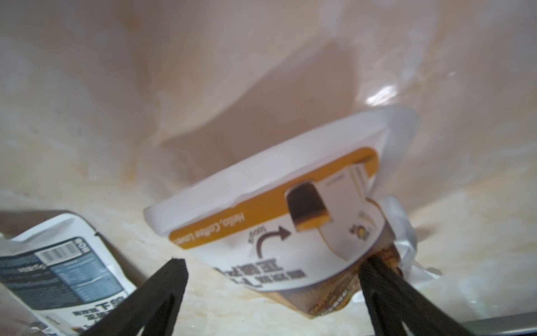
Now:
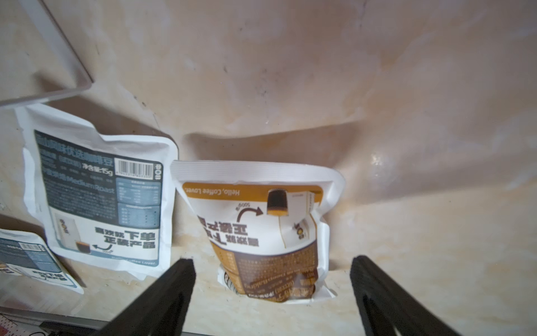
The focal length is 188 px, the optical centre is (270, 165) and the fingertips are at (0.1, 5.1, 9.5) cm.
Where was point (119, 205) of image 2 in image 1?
[72, 288]
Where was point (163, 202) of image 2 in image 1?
[109, 267]
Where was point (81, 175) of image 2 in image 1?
[25, 278]
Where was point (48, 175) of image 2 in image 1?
[9, 288]
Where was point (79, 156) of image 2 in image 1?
[10, 264]
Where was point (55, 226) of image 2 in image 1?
[47, 322]
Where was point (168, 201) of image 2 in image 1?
[112, 264]
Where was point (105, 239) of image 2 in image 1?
[87, 318]
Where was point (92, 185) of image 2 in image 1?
[39, 282]
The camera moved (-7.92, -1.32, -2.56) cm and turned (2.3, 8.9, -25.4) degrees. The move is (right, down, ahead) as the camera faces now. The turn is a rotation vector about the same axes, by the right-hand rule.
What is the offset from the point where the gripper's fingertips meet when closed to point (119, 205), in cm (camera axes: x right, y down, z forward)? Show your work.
Same point in image 1: (72, 288)
Lens distortion: small
Corrected for the turn = (72, 288) rotated by (-2.3, -8.9, 25.4) degrees = (-57, 199)
Disparity in x = -57 - 119 = -176 px
Pixels from centre = -57 - 270 = -327 px
Depth = (focal length * move right - pixels from centre * move ahead) / disparity = (188 * (-7.92) - (-327) * (-2.56)) / (-176) = (-1488.96 - 837.12) / (-176) = -2326.08 / (-176) = 13.2 cm
Right of the camera ≈ -10.7 cm
Down from the camera ≈ 2.6 cm
Offset = (right, down, depth) - fingertips = (-10.7, 2.6, 13.2) - (0.1, 5.1, 9.5) = (-10.8, -2.5, 3.7) cm
If I closed now, would that point be between the fingertips? no
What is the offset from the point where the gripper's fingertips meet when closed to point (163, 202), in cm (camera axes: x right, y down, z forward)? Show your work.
Same point in image 1: (109, 267)
Lens distortion: small
Corrected for the turn = (109, 267) rotated by (-2.3, -8.9, 25.4) degrees = (8, 194)
Disparity in x = 8 - 163 = -155 px
Pixels from centre = 8 - 270 = -262 px
Depth = (focal length * move right - pixels from centre * move ahead) / disparity = (188 * (-7.92) - (-262) * (-2.56)) / (-155) = (-1488.96 - 670.72) / (-155) = -2159.68 / (-155) = 13.9 cm
Right of the camera = (x - centre x) * depth / focal length = (163 - 270) * 13.9 / 188 = -7.9 cm
Down from the camera = (y - centre y) * depth / focal length = (202 - 165) * 13.9 / 188 = 2.7 cm
Offset = (right, down, depth) - fingertips = (-7.9, 2.7, 13.9) - (0.1, 5.1, 9.5) = (-8.0, -2.4, 4.4) cm
If I closed now, would that point be between the fingertips? no
